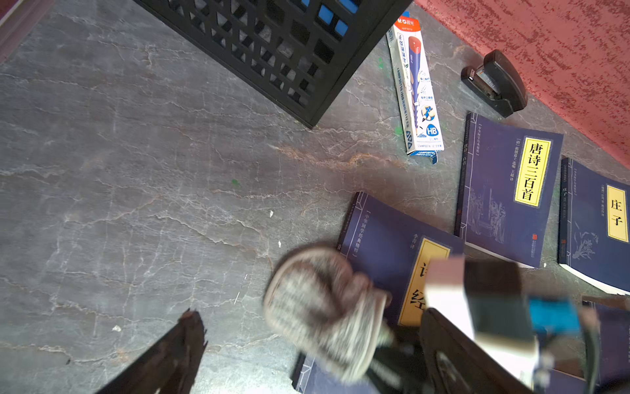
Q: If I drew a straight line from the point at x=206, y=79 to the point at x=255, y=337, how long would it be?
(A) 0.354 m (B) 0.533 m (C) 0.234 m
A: C
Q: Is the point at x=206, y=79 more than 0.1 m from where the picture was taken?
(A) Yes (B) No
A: A
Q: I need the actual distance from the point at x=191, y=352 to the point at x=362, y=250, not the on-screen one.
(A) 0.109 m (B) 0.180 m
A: B
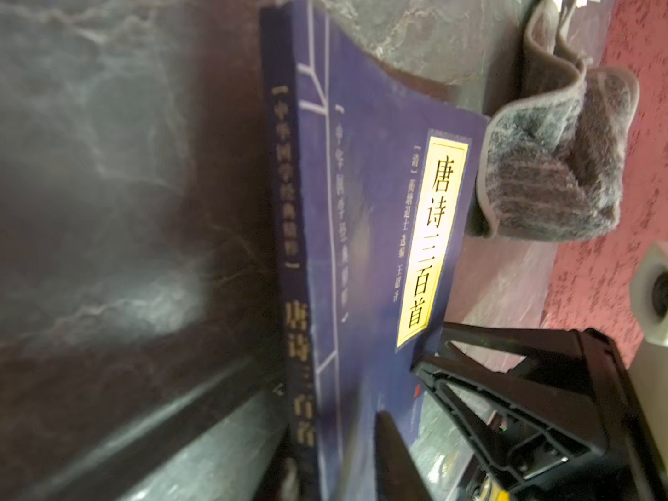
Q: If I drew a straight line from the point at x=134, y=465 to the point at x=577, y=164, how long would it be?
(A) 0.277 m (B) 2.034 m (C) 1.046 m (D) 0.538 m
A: A
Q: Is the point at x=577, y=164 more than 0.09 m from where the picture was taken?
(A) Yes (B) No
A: A
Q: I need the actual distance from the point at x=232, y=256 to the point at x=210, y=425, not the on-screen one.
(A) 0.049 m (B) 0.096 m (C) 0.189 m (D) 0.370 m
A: A
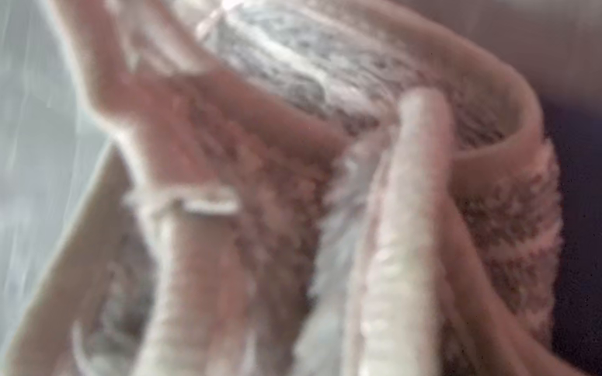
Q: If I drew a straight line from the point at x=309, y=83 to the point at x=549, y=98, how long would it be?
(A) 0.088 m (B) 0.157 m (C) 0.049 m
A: C
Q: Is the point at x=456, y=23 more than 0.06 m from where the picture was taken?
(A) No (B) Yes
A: B
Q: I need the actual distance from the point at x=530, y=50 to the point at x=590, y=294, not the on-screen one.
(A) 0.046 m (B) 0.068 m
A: A
